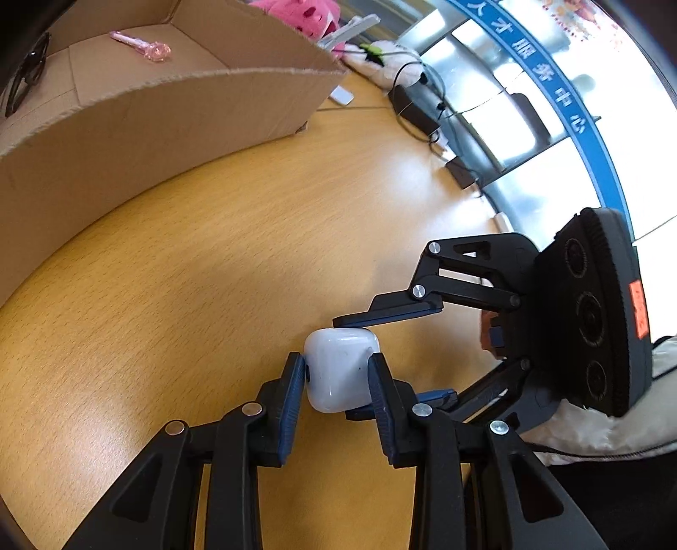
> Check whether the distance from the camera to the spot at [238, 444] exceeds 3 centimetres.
yes
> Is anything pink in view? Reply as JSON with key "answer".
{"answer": "yes"}
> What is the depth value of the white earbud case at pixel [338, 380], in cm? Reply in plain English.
I'd say 12.0 centimetres.
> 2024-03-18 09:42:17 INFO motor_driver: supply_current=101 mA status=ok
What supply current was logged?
The logged supply current was 101 mA.
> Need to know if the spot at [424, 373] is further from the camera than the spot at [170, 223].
yes
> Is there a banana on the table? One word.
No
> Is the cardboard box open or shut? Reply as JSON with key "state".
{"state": "open"}
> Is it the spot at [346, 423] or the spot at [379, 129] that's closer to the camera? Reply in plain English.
The spot at [346, 423], I think.
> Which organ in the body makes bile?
The liver
